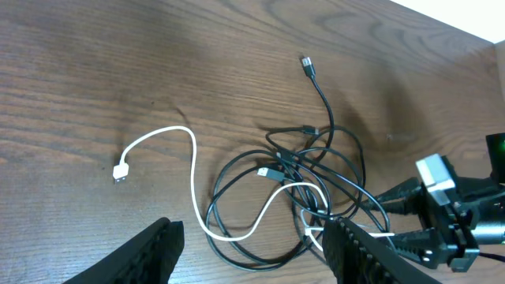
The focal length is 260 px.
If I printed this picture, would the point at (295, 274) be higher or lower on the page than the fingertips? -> lower
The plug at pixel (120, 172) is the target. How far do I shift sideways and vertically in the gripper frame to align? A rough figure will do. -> 14 cm left; 8 cm down
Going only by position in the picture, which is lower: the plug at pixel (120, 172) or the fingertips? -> the fingertips
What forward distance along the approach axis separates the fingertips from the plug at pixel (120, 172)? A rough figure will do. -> about 16 cm
